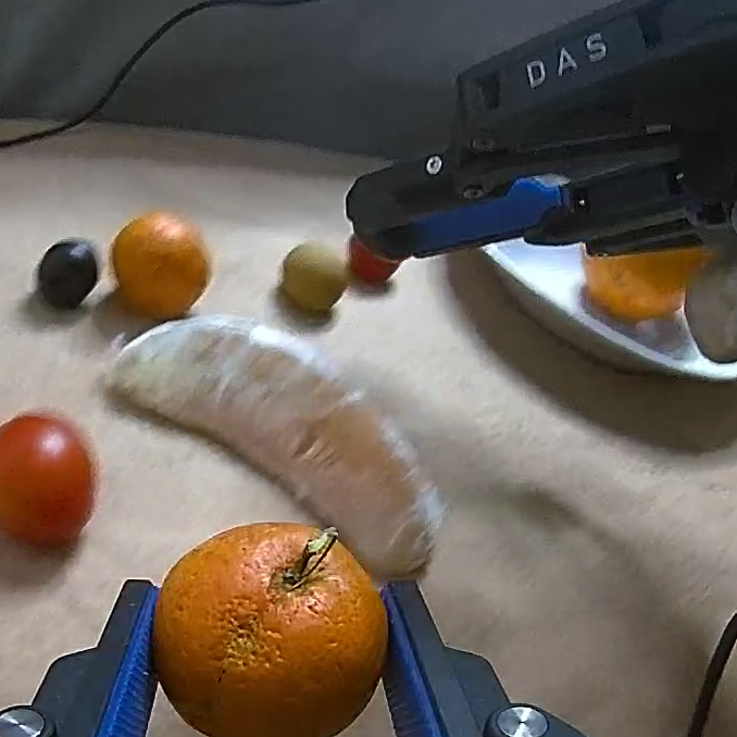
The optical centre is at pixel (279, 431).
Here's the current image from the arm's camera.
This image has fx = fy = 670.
Give the position of the peeled pomelo segment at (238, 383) in the camera frame (x right, y down, z forward), in cm.
(-0.9, -1.2, 19.1)
